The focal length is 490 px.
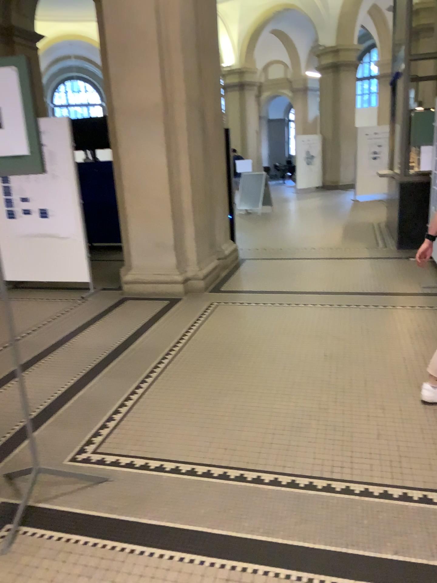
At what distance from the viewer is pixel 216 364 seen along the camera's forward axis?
3.41m

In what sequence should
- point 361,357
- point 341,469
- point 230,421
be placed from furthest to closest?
point 361,357, point 230,421, point 341,469

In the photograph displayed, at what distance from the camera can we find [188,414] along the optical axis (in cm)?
278

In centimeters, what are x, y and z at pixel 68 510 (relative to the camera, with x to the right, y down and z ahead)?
(-64, 96, 207)

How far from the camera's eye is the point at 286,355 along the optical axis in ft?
11.5

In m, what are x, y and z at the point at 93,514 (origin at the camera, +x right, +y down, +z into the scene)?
(-0.52, 0.96, 2.04)

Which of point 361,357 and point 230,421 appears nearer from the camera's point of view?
point 230,421

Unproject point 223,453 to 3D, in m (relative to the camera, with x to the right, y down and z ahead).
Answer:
(0.03, 0.83, 2.41)

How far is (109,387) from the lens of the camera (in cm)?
315

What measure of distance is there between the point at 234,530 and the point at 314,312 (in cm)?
270

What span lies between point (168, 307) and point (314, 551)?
316 cm

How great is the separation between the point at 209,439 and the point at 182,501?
1.54ft

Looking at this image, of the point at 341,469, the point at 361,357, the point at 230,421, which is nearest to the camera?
the point at 341,469

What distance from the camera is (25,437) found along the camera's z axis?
2611 millimetres

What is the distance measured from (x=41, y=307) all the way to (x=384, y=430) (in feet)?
12.0

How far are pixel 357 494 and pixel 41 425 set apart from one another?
1725mm

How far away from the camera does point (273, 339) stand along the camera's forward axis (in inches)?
150

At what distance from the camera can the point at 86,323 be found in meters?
4.39

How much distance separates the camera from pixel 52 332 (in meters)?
4.20

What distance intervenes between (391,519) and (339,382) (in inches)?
46.7

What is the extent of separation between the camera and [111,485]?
222cm
